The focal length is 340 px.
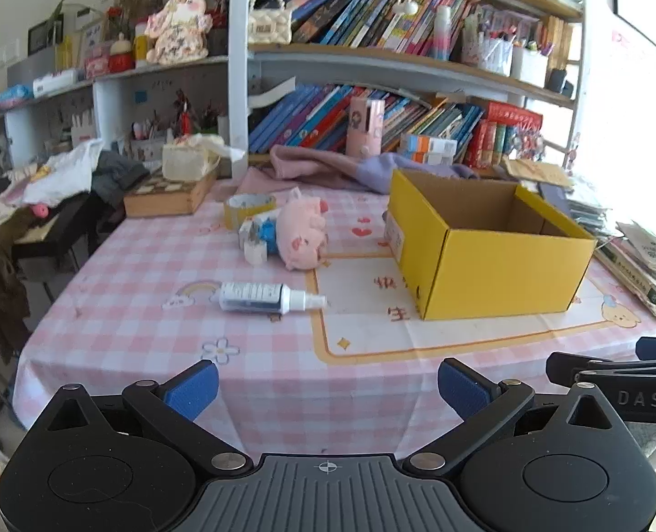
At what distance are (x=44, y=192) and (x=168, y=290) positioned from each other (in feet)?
1.652

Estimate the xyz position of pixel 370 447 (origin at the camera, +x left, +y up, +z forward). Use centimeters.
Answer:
(-5.4, -22.9, 38.3)

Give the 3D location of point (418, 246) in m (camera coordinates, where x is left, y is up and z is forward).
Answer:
(-0.109, 0.024, 0.399)

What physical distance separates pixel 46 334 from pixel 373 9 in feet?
3.091

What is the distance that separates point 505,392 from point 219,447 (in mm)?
78

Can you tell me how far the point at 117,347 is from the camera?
1.027ft

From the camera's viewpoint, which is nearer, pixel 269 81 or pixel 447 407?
pixel 447 407

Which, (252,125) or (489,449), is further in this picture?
(252,125)

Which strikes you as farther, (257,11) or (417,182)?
(257,11)

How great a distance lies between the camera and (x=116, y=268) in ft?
1.455

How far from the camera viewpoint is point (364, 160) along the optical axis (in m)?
0.721

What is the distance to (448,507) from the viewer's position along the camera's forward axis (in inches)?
1.74

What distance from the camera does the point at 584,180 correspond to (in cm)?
78.5

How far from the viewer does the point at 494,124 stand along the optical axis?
2.878 ft

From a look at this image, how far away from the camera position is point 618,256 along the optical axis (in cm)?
51.7

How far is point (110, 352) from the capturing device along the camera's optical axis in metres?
0.304

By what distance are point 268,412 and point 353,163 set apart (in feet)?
1.804
